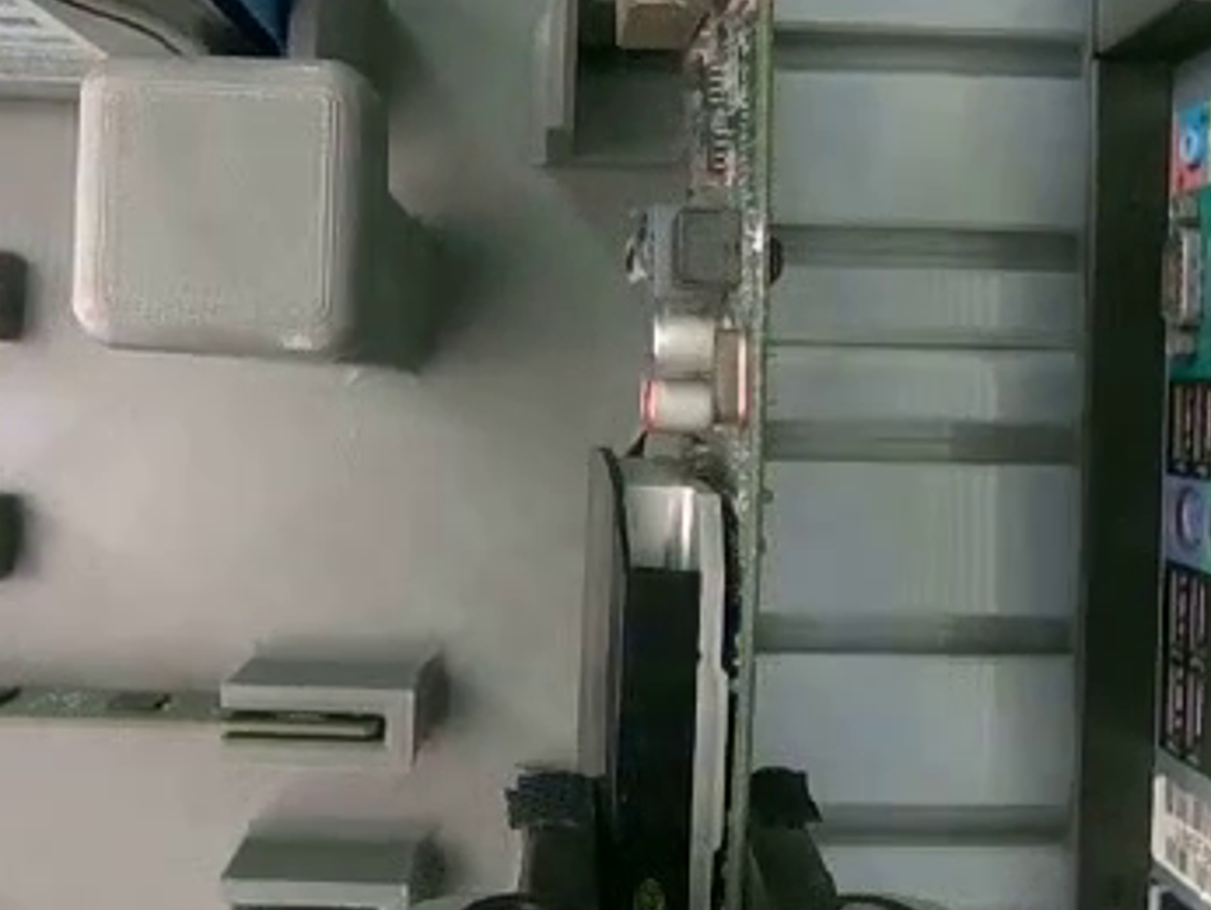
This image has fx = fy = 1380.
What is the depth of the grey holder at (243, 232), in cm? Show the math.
Actual size ≈ 2.8 cm
Edges: (248, 356), (260, 66)
Size in pixels = sqrt((260 - 248)^2 + (356 - 66)^2) = 290 px
Distance from the camera = focal length * actual size / size in pixels = 1380 * 2.8 / 290 = 13.3 cm
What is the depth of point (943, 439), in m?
0.283
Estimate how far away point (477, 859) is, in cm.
27.4
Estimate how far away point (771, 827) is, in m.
0.143
